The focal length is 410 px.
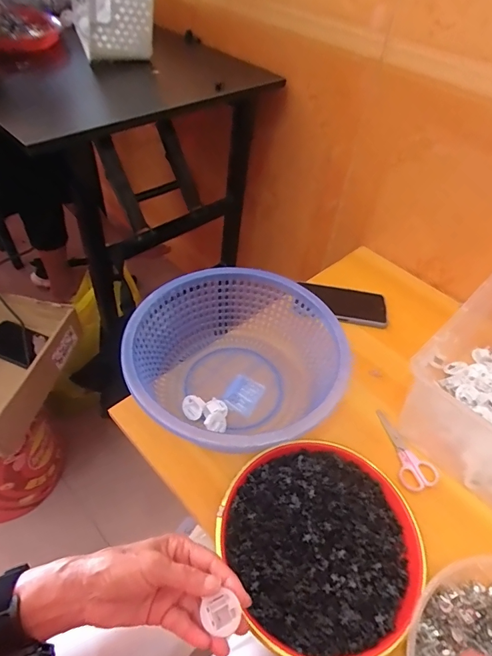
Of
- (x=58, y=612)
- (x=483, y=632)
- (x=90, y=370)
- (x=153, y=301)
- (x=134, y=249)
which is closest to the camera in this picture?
(x=58, y=612)

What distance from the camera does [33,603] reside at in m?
0.314

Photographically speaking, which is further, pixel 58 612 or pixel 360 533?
pixel 360 533

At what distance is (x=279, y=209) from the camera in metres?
1.019

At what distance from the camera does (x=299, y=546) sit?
1.452 ft

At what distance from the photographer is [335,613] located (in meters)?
0.406

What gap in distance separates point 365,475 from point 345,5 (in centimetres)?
79.1

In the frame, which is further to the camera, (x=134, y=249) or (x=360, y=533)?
(x=134, y=249)

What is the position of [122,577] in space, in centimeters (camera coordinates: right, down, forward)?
(-9.6, 19.3, 31.6)

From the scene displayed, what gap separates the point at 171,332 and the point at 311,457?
262 millimetres

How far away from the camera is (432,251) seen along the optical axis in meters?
0.776

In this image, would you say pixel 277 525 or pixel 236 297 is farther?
pixel 236 297

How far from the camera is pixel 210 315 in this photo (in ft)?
2.097

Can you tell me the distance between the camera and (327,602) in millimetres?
413

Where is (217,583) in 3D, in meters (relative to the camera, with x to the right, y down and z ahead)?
(-0.023, 0.205, 0.328)

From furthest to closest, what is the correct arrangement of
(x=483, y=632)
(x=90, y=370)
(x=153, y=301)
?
(x=90, y=370) → (x=153, y=301) → (x=483, y=632)

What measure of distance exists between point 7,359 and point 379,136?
2.632ft

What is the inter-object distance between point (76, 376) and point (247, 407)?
548mm

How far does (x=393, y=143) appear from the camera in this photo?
71.8 centimetres

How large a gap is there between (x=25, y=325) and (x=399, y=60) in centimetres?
81.7

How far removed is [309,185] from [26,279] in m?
0.950

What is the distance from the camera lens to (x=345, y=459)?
0.506m

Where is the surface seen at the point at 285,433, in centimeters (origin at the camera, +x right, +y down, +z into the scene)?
(4.3, 11.3, 44.0)
